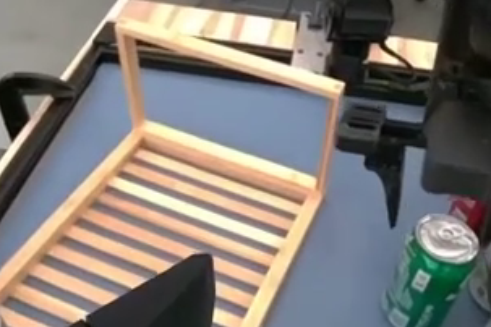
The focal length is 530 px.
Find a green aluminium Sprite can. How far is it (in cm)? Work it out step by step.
Pixel: (441, 245)
Edge pixels: (401, 260), (459, 289)
Span in pixels = √((459 - 401)² + (289 - 260)²) = 65 px
Real span ≈ 5.6 cm
Distance from the camera = focal length × real span / span in pixels = 530 × 5.6 / 65 = 45.7 cm
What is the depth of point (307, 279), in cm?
56.0
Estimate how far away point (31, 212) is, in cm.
58.4
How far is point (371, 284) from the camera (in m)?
0.564
